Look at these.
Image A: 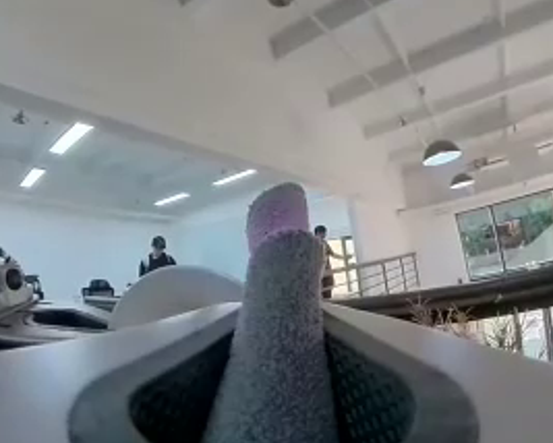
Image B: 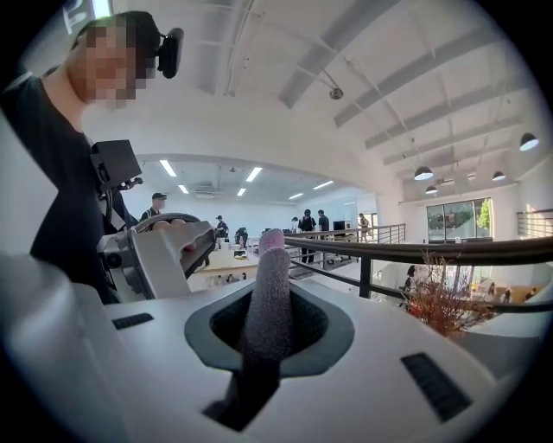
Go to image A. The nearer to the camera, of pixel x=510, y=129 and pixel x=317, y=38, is pixel x=317, y=38.
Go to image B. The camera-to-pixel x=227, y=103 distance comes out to 1.79 m.
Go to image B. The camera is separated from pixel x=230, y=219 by 6.39 m.
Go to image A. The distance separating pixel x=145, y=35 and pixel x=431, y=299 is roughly 2.67 m.
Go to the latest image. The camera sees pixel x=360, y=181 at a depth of 3.25 m.
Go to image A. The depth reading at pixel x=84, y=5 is 1.72 m.
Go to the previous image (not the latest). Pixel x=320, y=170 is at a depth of 4.37 m.
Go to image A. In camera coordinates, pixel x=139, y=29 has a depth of 2.13 m.
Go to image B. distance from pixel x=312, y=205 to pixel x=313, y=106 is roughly 4.40 m
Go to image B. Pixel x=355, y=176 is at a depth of 3.17 m.
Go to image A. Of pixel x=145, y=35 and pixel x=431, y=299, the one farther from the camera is pixel x=145, y=35.
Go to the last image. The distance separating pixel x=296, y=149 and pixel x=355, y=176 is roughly 2.00 m.
